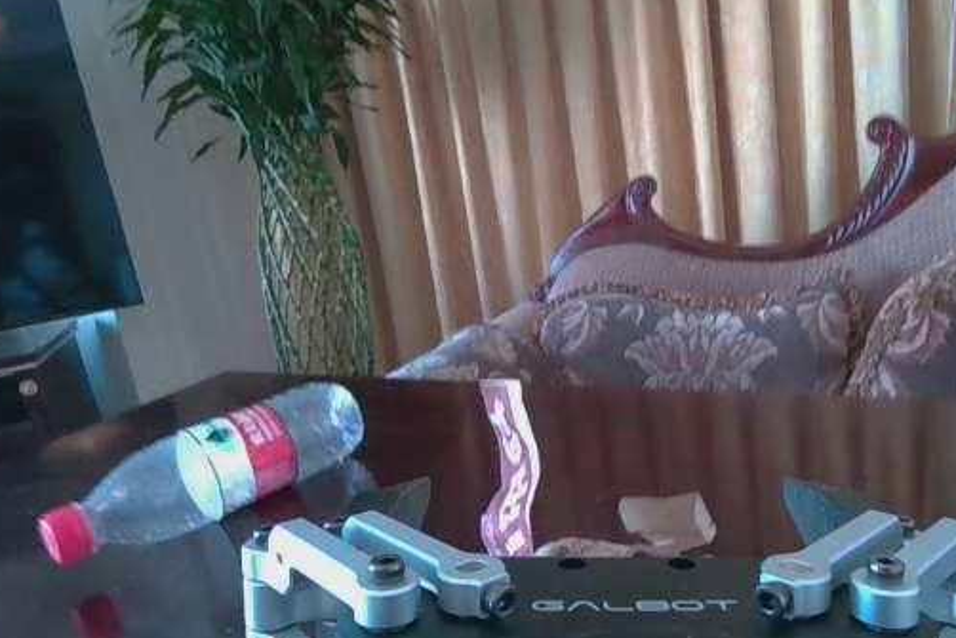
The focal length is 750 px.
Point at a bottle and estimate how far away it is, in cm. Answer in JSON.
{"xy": [202, 465], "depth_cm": 48.4}
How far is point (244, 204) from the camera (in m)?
2.878
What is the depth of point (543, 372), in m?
1.672
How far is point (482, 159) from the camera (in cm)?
263.0
